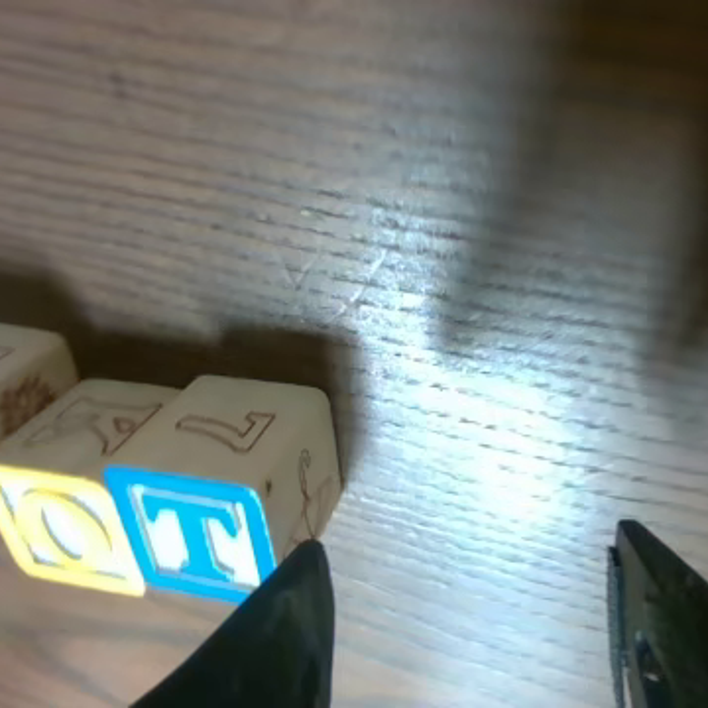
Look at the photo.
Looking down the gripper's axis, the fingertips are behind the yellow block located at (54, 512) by 2.0 centimeters.
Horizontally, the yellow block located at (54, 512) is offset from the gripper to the left.
